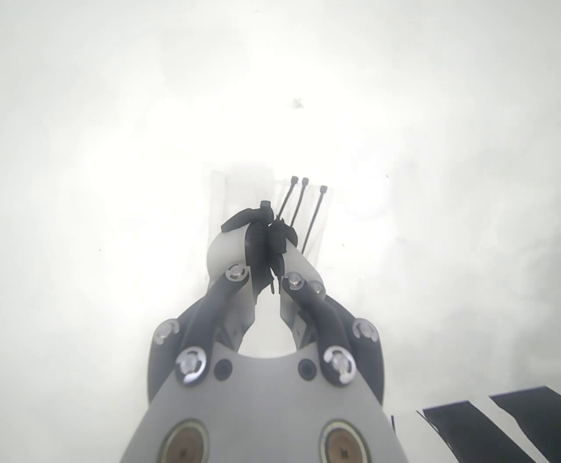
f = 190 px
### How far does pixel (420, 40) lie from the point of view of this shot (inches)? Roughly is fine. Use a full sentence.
Along the camera's viewing axis, pixel (420, 40) is 6 inches out.

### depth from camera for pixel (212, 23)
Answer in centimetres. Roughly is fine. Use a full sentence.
The distance between the lens and pixel (212, 23) is 15 centimetres.

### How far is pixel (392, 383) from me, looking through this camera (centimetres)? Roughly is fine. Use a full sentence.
From the viewpoint of this photo, pixel (392, 383) is 26 centimetres away.

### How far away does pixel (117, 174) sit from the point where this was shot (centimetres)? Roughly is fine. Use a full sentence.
Pixel (117, 174) sits 18 centimetres from the camera.

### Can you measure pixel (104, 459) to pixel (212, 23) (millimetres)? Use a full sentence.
A string stretched from pixel (104, 459) to pixel (212, 23) would measure 551 millimetres.

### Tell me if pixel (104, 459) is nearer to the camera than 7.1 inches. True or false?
false

